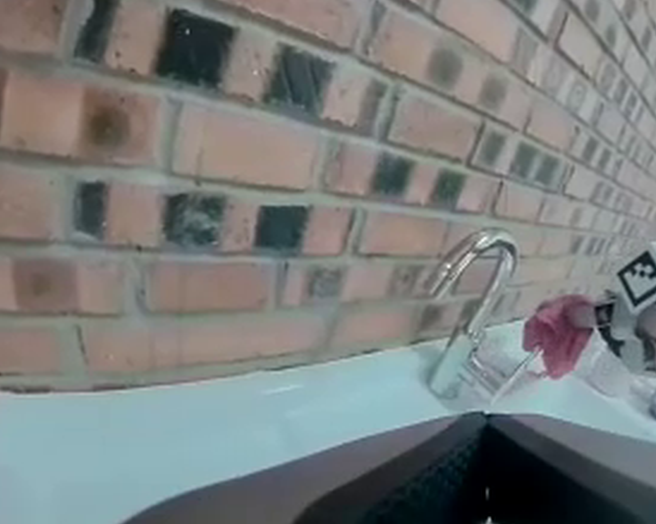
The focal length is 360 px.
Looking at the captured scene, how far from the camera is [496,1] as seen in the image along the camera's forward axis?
0.930 feet

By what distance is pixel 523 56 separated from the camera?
1.083 ft

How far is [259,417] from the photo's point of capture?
1.267ft

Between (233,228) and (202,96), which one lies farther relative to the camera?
(233,228)

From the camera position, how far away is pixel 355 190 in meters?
0.348

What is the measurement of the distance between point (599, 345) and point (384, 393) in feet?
1.494

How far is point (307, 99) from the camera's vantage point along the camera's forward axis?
11.25 inches

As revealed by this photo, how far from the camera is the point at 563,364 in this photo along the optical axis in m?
0.457

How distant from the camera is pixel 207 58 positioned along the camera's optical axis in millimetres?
245

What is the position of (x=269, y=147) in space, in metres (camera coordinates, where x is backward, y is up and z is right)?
(-0.296, 0.090, -0.049)

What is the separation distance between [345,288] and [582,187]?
469 mm

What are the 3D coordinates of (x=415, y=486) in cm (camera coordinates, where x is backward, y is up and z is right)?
(-7.0, -4.8, 1.5)

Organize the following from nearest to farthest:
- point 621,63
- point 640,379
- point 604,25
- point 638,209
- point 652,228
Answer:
point 604,25, point 621,63, point 640,379, point 638,209, point 652,228

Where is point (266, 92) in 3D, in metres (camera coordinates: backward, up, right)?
(-0.272, 0.125, -0.052)

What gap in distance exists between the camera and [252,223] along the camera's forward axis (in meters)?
0.325

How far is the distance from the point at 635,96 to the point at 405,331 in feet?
1.988

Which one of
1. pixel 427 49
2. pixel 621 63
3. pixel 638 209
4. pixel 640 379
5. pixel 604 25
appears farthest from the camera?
pixel 638 209

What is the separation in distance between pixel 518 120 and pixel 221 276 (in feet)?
1.217

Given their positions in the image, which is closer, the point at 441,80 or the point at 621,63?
the point at 441,80

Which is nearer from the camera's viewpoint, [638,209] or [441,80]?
[441,80]

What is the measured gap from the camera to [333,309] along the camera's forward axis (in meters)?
0.415

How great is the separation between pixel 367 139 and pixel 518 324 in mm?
520

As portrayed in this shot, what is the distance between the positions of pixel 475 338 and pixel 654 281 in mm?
238
